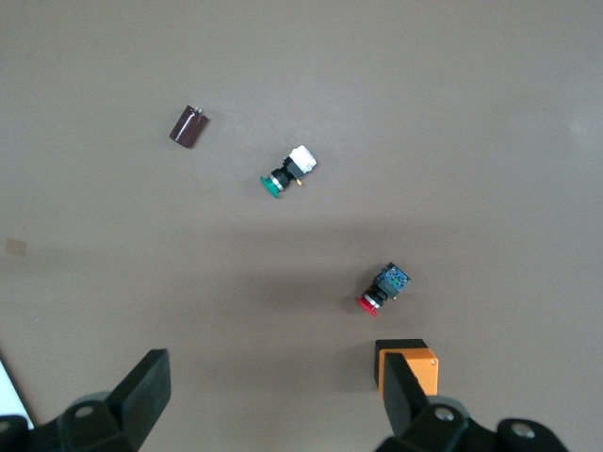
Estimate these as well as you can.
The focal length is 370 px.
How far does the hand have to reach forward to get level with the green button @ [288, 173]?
35.4 centimeters
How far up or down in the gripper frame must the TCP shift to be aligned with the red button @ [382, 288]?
Down: 7.1 centimeters
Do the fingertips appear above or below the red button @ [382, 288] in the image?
Below
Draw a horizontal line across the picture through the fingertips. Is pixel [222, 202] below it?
Nope
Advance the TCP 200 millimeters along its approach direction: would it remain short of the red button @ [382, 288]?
Yep
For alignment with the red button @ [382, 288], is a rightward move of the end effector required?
Yep
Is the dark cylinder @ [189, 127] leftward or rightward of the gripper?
Left
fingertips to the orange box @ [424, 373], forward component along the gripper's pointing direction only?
32.7 centimeters
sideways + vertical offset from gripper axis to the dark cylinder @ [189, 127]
Left: 14.1 centimeters, up: 15.6 centimeters
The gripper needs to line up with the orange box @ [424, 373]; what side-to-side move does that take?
Right: 18.4 centimeters
